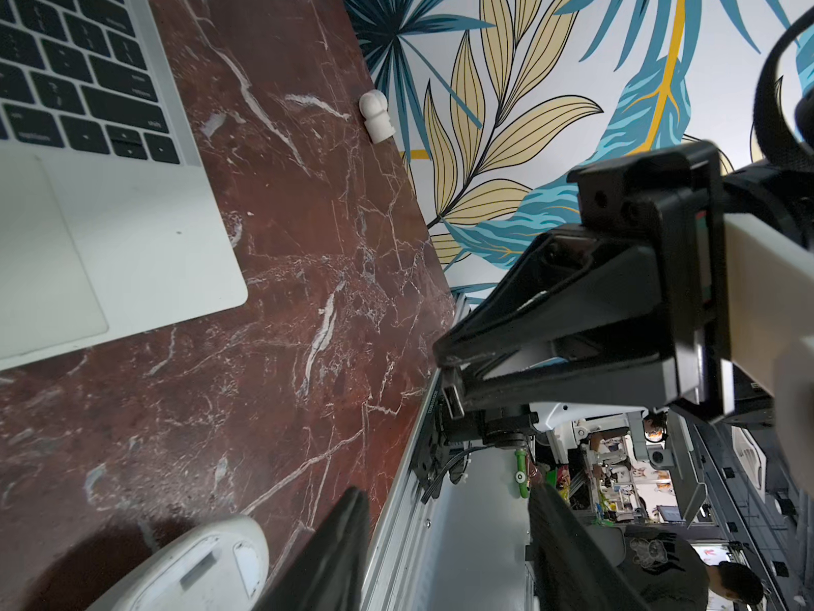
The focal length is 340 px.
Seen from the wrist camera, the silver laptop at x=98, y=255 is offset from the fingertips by 18.3 centimetres to the left.
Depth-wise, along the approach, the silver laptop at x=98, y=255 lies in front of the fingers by 10.8 centimetres.
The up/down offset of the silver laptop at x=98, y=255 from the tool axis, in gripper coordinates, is 2.9 centimetres up.
